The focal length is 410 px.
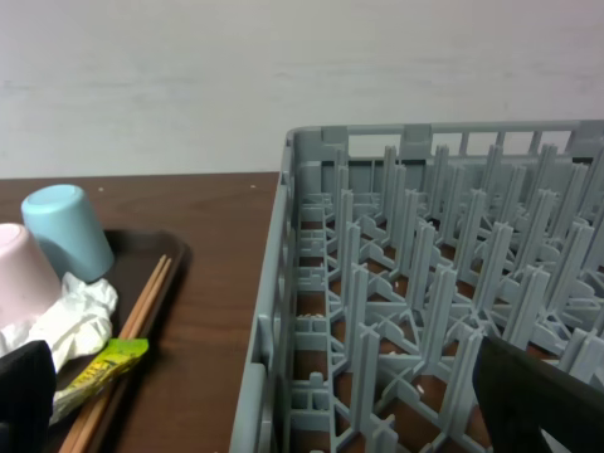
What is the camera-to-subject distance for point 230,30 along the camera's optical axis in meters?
0.517

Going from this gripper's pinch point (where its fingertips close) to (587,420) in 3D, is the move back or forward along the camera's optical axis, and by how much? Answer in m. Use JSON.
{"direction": "back", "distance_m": 0.031}

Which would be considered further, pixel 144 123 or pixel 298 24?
pixel 144 123

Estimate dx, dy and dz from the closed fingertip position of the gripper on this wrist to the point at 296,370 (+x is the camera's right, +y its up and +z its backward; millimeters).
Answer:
(4, -67, -193)

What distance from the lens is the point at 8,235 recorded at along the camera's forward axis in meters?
0.303

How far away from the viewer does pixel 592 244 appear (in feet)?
1.215

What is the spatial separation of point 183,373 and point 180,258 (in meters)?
0.142

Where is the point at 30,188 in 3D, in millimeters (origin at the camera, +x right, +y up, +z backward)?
(-413, 59, -585)

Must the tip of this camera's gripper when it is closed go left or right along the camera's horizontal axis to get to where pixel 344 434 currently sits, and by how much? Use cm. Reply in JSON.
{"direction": "right", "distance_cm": 3.3}

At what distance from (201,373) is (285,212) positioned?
0.440 feet

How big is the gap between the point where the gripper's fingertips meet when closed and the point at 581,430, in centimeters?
5.9

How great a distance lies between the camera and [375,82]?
21.79 inches

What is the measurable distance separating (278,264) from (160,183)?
398 mm

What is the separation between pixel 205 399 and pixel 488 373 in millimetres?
234

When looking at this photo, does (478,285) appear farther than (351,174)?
No

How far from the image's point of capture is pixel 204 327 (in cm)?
33.6

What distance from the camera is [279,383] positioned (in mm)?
223

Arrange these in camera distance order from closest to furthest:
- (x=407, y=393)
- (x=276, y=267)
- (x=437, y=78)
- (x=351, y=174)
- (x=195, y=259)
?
(x=276, y=267), (x=407, y=393), (x=195, y=259), (x=351, y=174), (x=437, y=78)

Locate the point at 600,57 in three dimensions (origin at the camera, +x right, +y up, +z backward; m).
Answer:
(0.374, 0.213, -0.543)

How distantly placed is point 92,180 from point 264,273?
0.486 metres

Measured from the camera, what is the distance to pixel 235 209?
1.688ft

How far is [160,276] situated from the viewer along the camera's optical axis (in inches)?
15.10

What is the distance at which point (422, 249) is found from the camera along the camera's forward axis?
0.306 meters

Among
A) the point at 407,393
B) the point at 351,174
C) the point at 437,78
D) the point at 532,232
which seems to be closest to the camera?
the point at 407,393

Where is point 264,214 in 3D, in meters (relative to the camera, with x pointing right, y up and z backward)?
(-0.047, 0.015, -0.503)

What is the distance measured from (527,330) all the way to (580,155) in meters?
0.278

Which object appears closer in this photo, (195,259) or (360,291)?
(360,291)
